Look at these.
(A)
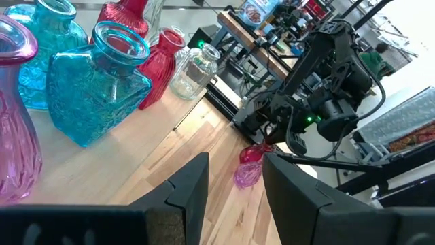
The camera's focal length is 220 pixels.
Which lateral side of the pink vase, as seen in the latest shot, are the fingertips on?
right
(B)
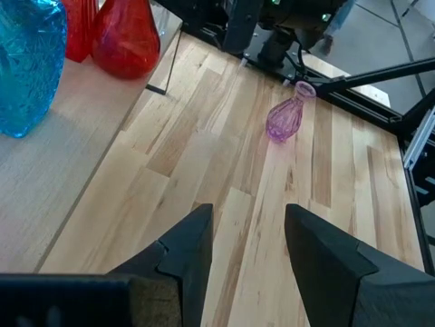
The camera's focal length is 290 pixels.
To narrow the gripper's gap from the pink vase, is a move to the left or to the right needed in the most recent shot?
right
